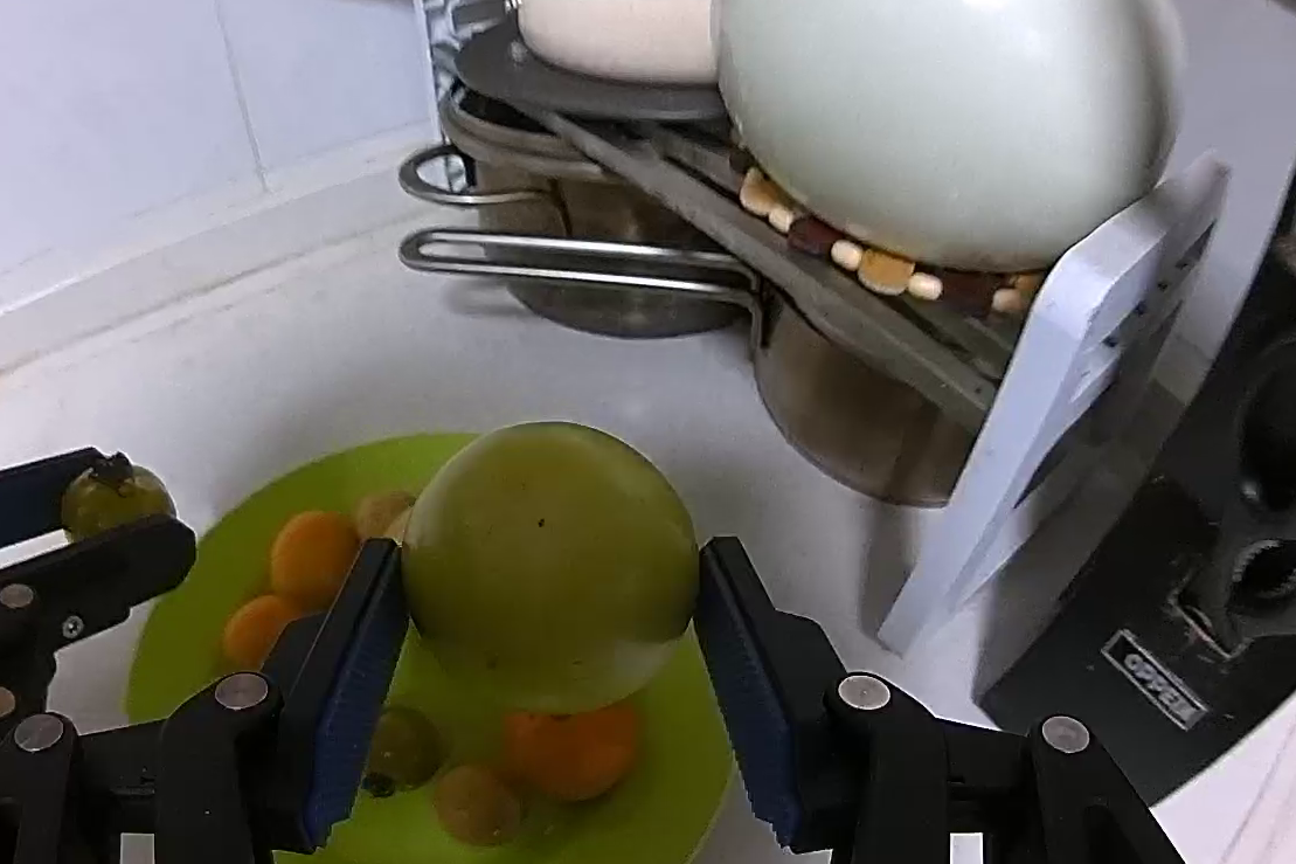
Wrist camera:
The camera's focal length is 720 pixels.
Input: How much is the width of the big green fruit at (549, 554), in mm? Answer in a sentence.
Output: Width-wise, the big green fruit at (549, 554) comes in at 44mm.
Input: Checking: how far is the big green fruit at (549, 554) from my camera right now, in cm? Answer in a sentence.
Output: The big green fruit at (549, 554) lies at roughly 9.5cm from the camera.
